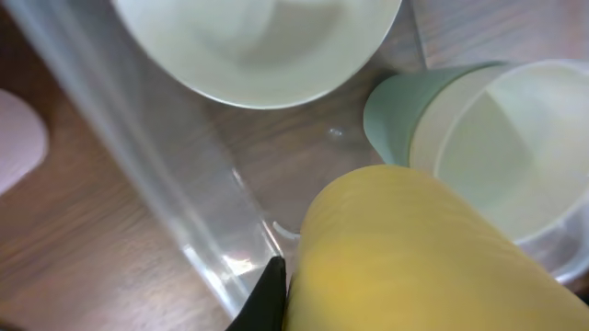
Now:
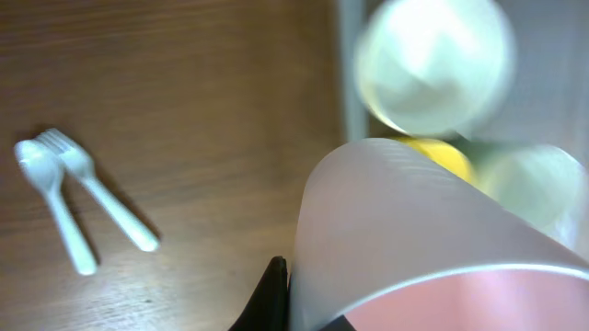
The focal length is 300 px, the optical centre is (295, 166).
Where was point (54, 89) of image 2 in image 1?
out of view
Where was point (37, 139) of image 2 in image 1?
out of view
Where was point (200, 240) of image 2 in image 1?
[81, 319]
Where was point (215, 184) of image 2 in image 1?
[60, 247]
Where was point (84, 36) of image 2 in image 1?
out of view
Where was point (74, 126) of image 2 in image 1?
out of view
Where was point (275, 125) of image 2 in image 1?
[98, 143]
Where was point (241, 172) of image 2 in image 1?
[86, 221]
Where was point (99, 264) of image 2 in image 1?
out of view
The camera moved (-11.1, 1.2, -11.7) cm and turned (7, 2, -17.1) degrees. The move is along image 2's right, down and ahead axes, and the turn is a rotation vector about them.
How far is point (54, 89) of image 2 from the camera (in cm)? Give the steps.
Same point in image 1: out of view, so can't triangulate
Estimated depth ≈ 29.0 cm
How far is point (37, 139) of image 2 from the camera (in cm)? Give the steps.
Same point in image 1: out of view, so can't triangulate
Estimated depth ≈ 29.6 cm
